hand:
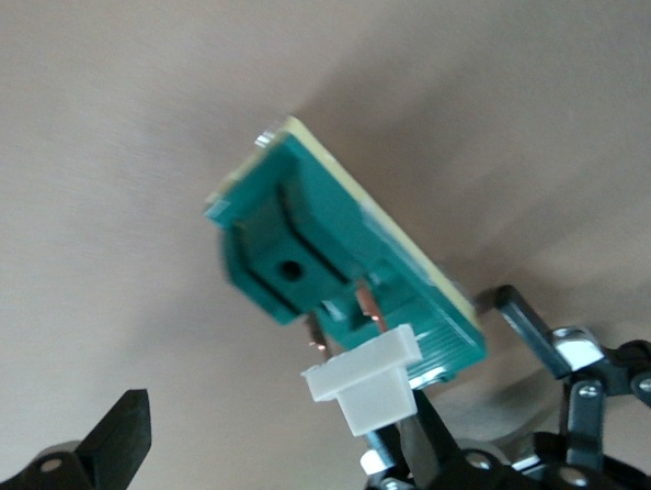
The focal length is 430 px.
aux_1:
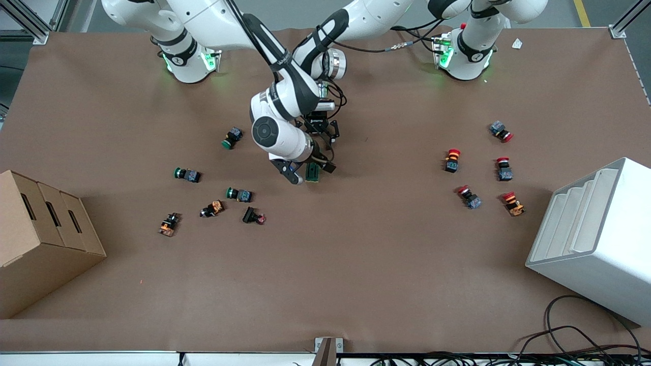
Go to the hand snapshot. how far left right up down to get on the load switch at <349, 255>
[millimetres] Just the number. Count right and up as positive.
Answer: (25, 58)
